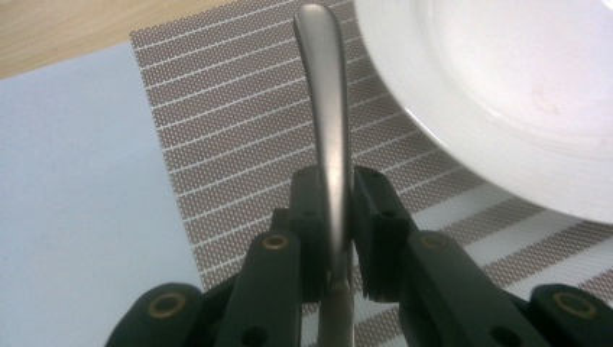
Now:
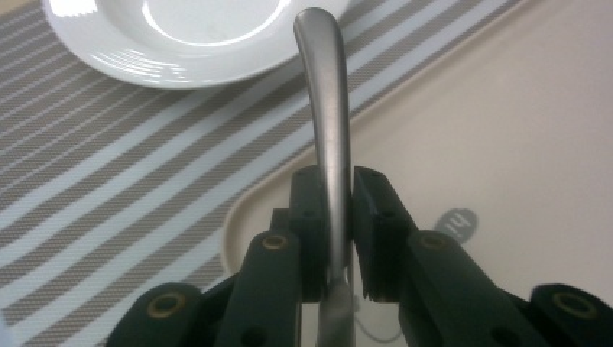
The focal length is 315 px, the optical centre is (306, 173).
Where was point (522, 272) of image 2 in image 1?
out of view
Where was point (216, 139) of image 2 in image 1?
[533, 261]
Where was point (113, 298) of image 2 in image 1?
out of view
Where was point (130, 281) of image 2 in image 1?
out of view
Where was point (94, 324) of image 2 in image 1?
out of view
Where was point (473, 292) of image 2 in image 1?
on the gripper
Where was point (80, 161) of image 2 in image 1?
hidden
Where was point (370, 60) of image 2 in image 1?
out of view
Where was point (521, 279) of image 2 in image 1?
out of view
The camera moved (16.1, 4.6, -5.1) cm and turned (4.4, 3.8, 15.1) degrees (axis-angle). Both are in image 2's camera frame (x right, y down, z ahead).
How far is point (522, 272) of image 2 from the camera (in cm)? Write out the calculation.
Same point in image 1: out of view, so can't triangulate
Estimated depth ≈ 17.0 cm
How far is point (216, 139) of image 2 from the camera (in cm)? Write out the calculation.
Same point in image 1: (533, 261)
Lens distortion: small
Corrected for the turn = (533, 261) rotated by (-4.4, -3.8, -15.1) degrees = (524, 224)
Parallax in x = 524 - 216 = 308 px
Pixels from centre = 524 - 306 = 218 px
Depth = (focal length × move right - pixels from centre × move ahead) / parallax = (315 × 16.1 - 218 × (-5.1)) / 308 = (5071.5 - (-1111.8)) / 308 = 6183.3 / 308 = 20.1 cm
